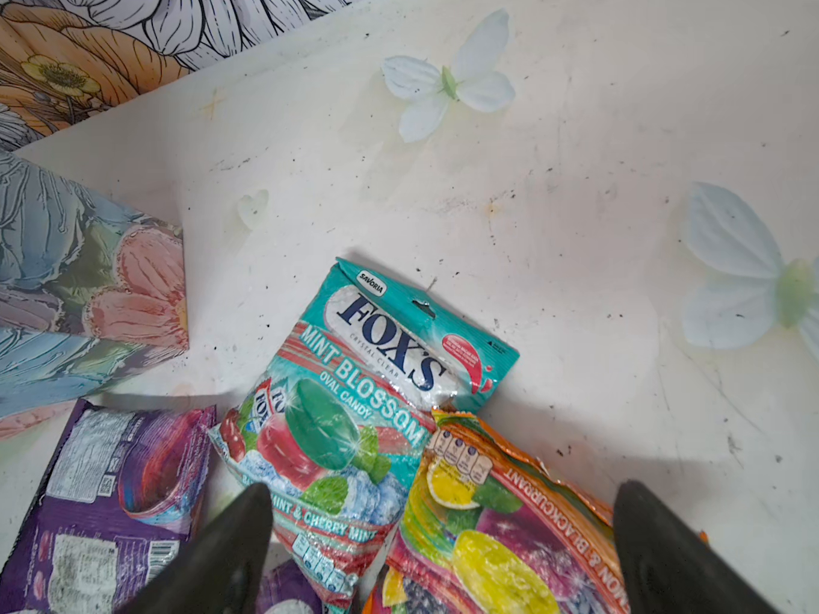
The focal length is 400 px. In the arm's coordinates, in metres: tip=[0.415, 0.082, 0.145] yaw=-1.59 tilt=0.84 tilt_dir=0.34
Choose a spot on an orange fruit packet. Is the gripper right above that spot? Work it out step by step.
Orange fruit packet: at (502, 516)
Spot straight below the gripper: (527, 456)
Gap right in the image ≈ -0.012 m
Gap up in the image ≈ -0.023 m
Image right, in the arm's axes = (cos(yaw), sin(yaw)) = (cos(-1.59), sin(-1.59)) = (-0.019, -1.000)
Image up, in the arm's axes = (-sin(yaw), cos(yaw)) = (1.000, -0.019)
Move = gap right · image right + gap up · image up = -0.012 · (-0.019, -1.000) + (-0.023) · (1.000, -0.019) = (-0.023, 0.012) m
Goal = tip + move = (0.415, 0.082) + (-0.023, 0.012) = (0.392, 0.094) m
Distance to move = √((-0.023)² + 0.012²) = 0.026 m
Lined up (within 0.02 m)? 0.026 ≥ 0.02, so no
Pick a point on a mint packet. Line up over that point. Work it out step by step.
Mint packet: at (371, 386)
Spot straight below the gripper: (527, 456)
Gap right in the image ≈ -0.084 m
Gap up in the image ≈ 0.032 m
Image right, in the arm's axes = (cos(yaw), sin(yaw)) = (cos(-1.59), sin(-1.59)) = (-0.019, -1.000)
Image up, in the arm's axes = (-sin(yaw), cos(yaw)) = (1.000, -0.019)
Move = gap right · image right + gap up · image up = -0.084 · (-0.019, -1.000) + 0.032 · (1.000, -0.019) = (0.034, 0.083) m
Goal = tip + move = (0.415, 0.082) + (0.034, 0.083) = (0.449, 0.165) m
Distance to move = √(0.034² + 0.083²) = 0.090 m
Lined up before the move (within 0.02 m)? 0.090 ≥ 0.02, so no
